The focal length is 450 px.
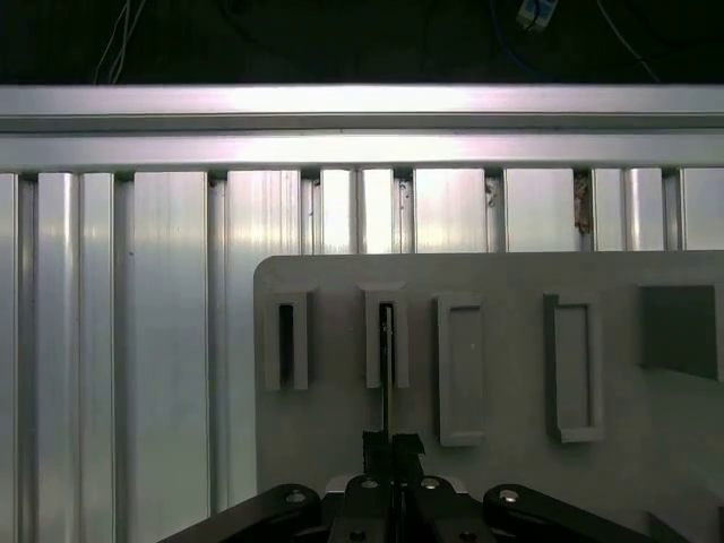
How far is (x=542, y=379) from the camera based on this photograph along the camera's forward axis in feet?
0.604

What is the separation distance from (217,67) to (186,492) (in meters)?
1.043

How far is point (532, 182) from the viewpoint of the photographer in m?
0.195

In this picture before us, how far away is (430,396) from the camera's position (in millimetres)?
182

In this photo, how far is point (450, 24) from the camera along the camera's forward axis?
1.033 meters

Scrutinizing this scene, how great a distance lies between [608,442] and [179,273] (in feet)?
0.634

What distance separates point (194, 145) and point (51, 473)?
5.92 inches

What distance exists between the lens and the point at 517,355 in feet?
0.604

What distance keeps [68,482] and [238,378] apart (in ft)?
0.273

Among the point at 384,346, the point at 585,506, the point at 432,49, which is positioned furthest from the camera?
the point at 432,49

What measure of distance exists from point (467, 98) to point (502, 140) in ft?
0.078

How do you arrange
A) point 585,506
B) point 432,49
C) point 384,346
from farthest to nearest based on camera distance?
point 432,49
point 585,506
point 384,346

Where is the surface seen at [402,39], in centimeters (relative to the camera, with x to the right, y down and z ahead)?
(9.7, -55.3, 103.0)

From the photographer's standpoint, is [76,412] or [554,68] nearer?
[76,412]

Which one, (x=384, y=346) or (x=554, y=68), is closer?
(x=384, y=346)

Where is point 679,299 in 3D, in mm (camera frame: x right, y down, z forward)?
(119, 8, 166)

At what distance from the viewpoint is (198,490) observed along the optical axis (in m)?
0.186

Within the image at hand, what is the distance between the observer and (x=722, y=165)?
0.199 m

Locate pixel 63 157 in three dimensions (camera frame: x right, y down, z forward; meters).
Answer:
(-0.126, -0.051, 0.189)

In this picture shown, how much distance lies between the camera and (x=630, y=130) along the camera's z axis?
0.652 ft

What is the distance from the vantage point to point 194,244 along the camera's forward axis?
0.625ft

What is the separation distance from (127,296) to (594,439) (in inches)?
7.86
